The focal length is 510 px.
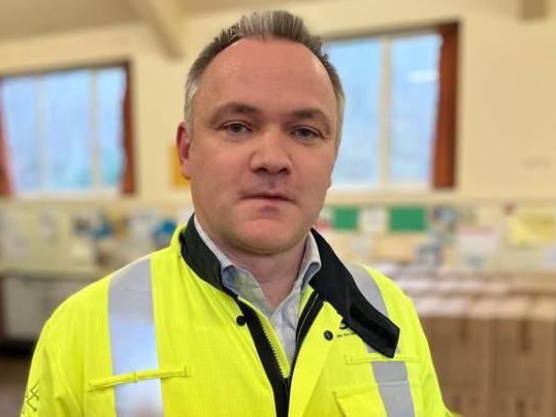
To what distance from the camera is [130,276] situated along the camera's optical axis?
84cm

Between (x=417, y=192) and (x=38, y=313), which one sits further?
(x=38, y=313)

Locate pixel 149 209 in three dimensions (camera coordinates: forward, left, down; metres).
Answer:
(4.44, 1.14, 0.00)

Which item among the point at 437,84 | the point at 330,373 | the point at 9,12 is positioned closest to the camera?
the point at 330,373

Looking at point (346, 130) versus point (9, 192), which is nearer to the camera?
point (346, 130)

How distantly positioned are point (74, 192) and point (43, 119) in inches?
32.0

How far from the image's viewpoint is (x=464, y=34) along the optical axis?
11.5 ft

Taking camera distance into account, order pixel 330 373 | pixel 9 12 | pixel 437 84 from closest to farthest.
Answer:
pixel 330 373, pixel 437 84, pixel 9 12

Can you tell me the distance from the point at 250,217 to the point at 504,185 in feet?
10.4

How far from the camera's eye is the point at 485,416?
6.49ft

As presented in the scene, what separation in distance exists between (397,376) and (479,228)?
9.54 feet

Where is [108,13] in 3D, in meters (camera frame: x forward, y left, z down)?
(4.34, 1.46, -1.68)

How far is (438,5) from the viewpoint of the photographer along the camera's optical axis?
357 cm

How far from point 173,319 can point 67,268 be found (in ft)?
14.3

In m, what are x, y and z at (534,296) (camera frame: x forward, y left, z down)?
(2.40, -1.19, 0.41)

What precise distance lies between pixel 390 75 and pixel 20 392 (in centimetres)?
375

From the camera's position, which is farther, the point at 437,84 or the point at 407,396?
the point at 437,84

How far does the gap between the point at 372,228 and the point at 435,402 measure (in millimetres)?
2912

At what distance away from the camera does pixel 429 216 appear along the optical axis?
3663 mm

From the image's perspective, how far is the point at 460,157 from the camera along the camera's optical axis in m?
3.60

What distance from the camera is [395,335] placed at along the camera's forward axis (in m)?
0.90

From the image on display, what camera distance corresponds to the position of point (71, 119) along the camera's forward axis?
192 inches

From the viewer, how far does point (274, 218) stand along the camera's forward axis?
75cm
